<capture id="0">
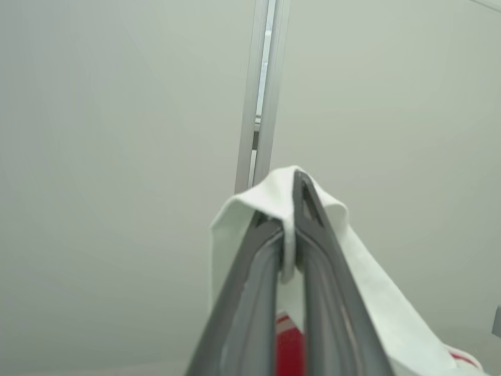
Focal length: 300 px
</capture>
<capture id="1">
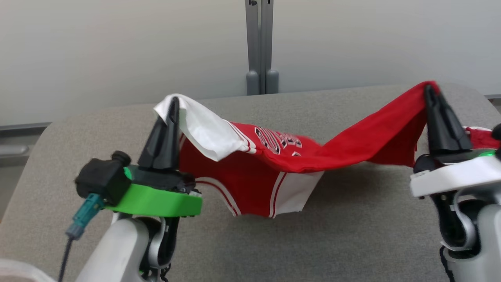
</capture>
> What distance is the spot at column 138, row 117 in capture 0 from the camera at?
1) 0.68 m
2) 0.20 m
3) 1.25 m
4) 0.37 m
1
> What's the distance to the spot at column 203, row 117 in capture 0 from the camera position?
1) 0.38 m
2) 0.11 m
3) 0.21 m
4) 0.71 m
4
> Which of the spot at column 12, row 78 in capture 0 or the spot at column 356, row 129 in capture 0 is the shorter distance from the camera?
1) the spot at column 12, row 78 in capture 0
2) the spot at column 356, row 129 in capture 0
1
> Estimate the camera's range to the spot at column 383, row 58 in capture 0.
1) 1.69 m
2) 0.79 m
2
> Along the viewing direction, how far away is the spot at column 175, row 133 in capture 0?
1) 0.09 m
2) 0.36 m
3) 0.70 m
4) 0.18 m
3
